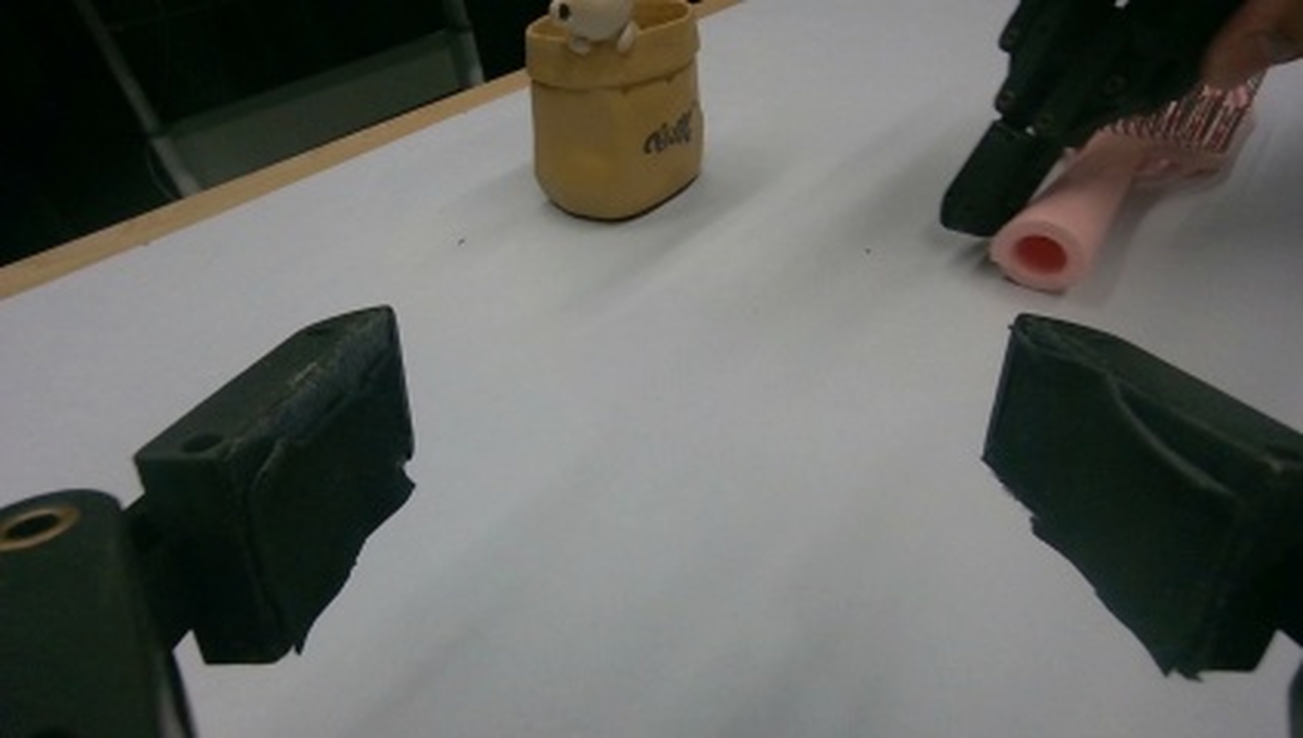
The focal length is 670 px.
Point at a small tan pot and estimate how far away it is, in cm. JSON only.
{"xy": [616, 106], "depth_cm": 27.6}
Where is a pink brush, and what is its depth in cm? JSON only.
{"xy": [1160, 146], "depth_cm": 28.1}
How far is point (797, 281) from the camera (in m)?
0.26
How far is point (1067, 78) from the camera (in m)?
0.22
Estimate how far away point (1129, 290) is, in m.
0.24
